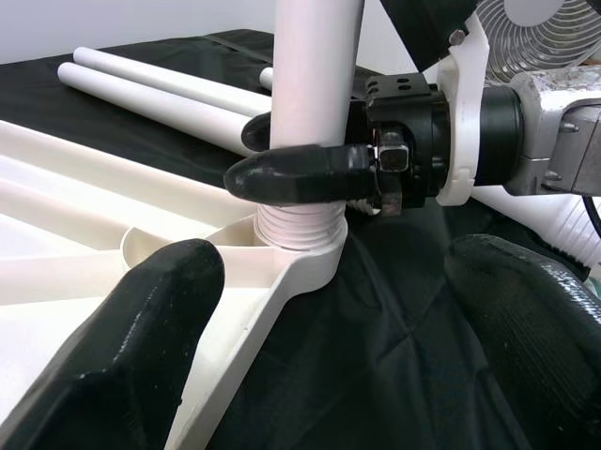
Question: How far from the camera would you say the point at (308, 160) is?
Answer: 0.163 m

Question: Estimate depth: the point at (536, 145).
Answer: 0.157 m

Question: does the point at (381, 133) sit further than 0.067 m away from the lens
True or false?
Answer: True

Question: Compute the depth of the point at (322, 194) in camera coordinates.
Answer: 0.167 m

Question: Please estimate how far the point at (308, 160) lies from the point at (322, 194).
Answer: 0.016 m

